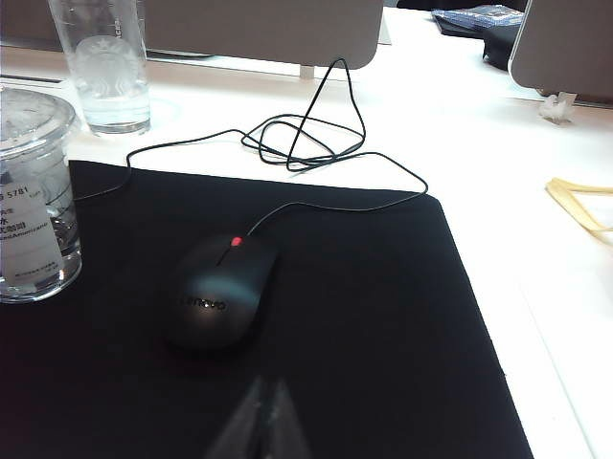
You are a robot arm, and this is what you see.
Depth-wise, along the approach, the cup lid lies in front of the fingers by 16.0 cm.
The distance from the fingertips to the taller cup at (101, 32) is 41.1 cm.
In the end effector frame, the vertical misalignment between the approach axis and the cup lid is 1.0 cm up.
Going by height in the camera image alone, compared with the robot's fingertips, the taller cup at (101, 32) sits higher.
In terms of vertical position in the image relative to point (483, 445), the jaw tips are further up.
